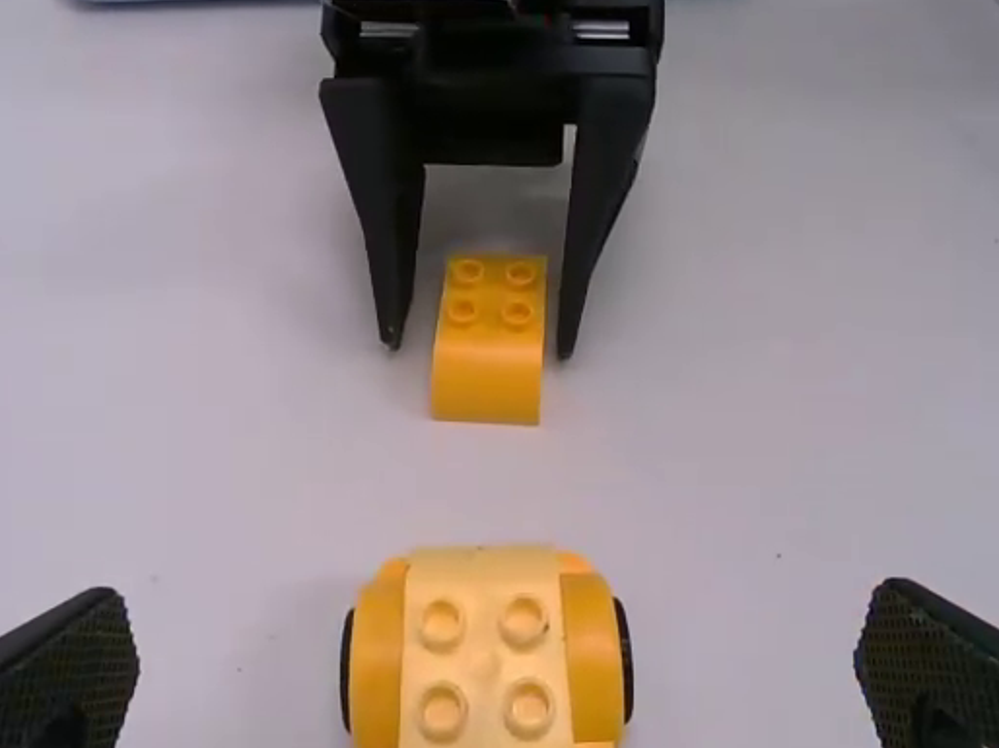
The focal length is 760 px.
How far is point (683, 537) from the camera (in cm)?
20.1
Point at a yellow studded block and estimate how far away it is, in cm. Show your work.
Pixel: (492, 309)
Opposite edges: (484, 420), (493, 257)
Span in pixels = sqrt((493 - 484)**2 + (420 - 257)**2) = 163 px
Actual span ~ 5.1 cm
Depth = focal length * actual span / span in pixels = 760 * 5.1 / 163 = 23.8 cm
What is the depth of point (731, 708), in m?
0.173
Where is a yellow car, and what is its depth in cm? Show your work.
Pixel: (484, 655)
Opposite edges: (341, 678), (632, 678)
Span in pixels = 632 - 341 = 291 px
Actual span ~ 5.9 cm
Depth = focal length * actual span / span in pixels = 760 * 5.9 / 291 = 15.4 cm
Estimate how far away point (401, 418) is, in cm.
22.6
